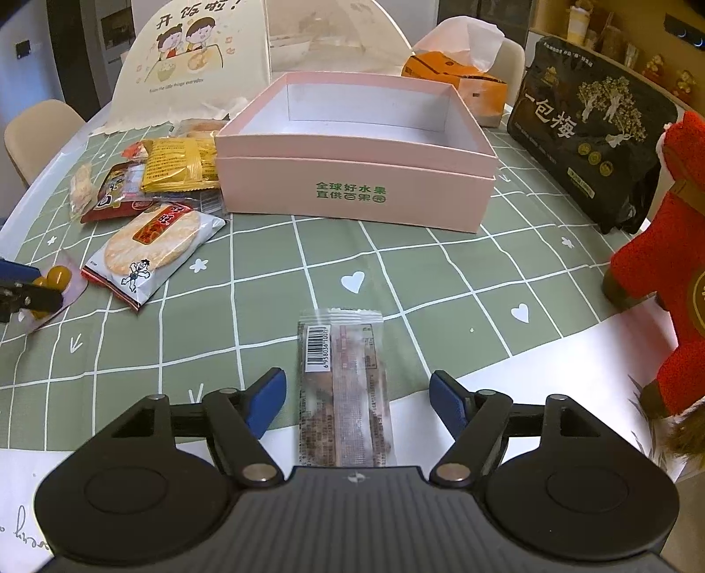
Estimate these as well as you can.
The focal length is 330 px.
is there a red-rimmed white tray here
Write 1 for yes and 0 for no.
0

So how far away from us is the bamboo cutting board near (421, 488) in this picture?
I can't see the bamboo cutting board here.

Is there a pink box in this image? Write 1 for yes and 0 for no.
1

If I'm looking through this camera, how far away is pixel (631, 256)?
18.2 cm

